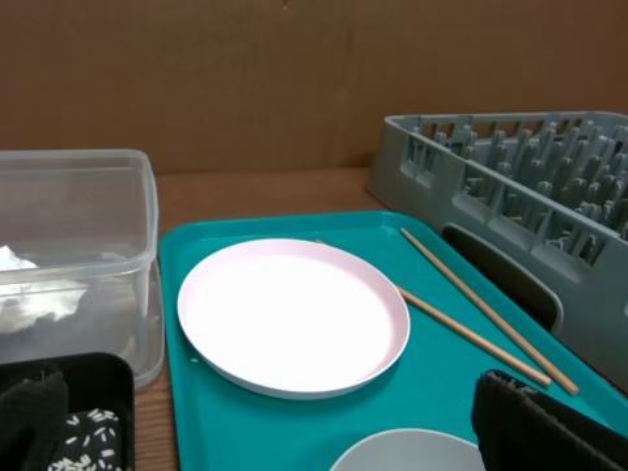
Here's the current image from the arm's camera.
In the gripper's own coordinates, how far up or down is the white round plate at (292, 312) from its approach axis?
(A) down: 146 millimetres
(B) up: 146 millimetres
A

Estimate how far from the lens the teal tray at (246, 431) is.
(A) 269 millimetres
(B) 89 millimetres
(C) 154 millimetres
A

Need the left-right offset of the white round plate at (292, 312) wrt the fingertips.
Right: 17 millimetres

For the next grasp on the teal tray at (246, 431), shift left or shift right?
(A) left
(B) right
A

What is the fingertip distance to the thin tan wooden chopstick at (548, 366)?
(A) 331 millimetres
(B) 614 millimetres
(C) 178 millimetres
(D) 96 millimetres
A

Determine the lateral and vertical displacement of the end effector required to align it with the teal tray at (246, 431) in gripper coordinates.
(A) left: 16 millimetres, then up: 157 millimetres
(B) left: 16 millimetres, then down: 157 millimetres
B

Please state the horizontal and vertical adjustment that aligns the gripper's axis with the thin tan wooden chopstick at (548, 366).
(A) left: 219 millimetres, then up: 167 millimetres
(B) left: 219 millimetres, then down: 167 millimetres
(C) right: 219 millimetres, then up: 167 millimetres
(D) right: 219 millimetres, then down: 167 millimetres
D

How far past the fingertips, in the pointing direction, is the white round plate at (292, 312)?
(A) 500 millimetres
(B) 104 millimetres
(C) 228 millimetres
C

